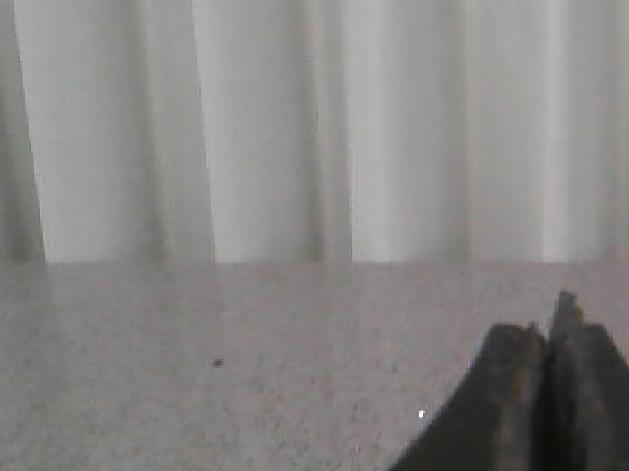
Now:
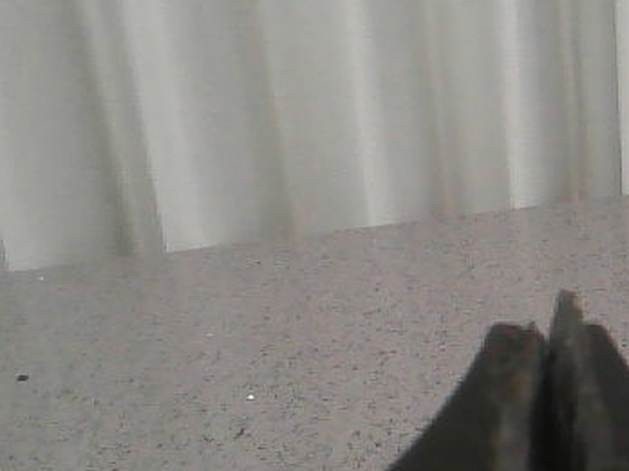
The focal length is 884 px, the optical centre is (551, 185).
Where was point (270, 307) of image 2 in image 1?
[445, 327]
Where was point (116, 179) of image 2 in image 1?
[321, 187]
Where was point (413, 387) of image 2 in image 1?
hidden
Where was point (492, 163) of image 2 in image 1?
out of view
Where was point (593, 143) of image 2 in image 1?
out of view
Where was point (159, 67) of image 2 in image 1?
[374, 88]
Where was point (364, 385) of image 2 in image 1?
hidden
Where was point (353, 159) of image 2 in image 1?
[537, 193]
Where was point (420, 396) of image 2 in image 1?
hidden
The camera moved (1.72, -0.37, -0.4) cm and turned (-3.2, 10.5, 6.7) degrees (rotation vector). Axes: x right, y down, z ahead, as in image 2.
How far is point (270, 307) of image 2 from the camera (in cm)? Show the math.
Match in image 1: (445, 327)
Lens distortion: small
With the camera's turn undone = (445, 327) rotated by (3.2, -10.5, -6.7) degrees = (292, 303)
Shift in x = 292 - 270 = 22 px
Pixels from centre = 292 - 551 = -259 px
Depth = (focal length * move right - pixels from centre * move ahead) / shift = (884 * 1.72 - (-259) * (-0.4)) / 22 = (1520.48 - 103.6) / 22 = 1416.88 / 22 = 64.4 cm
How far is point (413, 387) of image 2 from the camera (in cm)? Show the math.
Match in image 1: hidden, so can't triangulate
Depth by eye ≈ 52.9 cm
